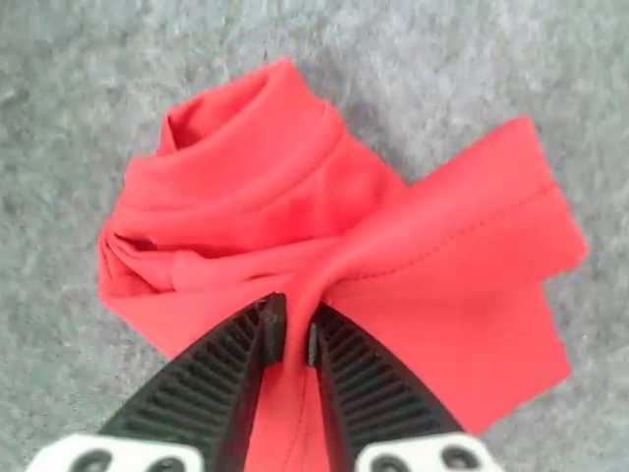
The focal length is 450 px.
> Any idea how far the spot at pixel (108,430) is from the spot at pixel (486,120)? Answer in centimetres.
15.4 centimetres.
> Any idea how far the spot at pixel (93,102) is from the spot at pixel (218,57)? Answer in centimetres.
4.8 centimetres.
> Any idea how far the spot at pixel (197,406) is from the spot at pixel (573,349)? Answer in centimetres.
18.5 centimetres.
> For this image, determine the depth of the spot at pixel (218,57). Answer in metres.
0.160 metres.
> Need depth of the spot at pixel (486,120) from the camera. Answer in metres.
0.167 metres.
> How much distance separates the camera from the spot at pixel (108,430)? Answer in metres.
0.079 metres.
